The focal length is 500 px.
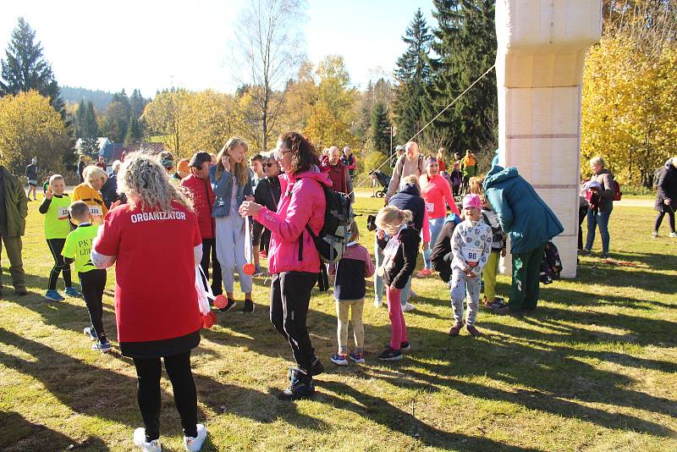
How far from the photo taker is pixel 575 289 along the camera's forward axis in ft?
24.7

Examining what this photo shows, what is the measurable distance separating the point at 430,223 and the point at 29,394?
5.75 metres

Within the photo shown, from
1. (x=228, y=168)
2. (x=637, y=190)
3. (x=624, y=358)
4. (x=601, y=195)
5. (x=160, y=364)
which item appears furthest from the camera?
(x=637, y=190)

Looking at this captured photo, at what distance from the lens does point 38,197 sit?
26.6m

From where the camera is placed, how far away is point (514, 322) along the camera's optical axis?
612cm

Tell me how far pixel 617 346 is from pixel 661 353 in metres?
0.39

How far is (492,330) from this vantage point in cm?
584

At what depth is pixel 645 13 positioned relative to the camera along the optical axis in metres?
29.0

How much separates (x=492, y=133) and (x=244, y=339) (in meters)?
30.6

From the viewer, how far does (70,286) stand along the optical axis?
764 centimetres

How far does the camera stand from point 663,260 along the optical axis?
9305 millimetres

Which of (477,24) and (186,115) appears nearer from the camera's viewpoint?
(477,24)

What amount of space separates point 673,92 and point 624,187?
16.4ft

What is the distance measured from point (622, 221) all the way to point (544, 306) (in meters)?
9.28

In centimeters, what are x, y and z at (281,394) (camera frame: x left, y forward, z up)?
(49, 432, -144)

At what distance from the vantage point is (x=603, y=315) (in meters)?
6.32

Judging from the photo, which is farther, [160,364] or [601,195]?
[601,195]

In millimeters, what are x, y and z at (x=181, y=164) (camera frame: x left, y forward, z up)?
(2594, 8312, 1014)

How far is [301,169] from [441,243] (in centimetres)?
260

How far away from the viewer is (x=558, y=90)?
307 inches

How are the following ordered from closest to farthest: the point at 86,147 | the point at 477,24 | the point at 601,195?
1. the point at 601,195
2. the point at 477,24
3. the point at 86,147

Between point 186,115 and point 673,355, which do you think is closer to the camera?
point 673,355

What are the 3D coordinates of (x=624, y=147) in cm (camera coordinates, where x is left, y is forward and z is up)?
(-1390, 2448, 381)
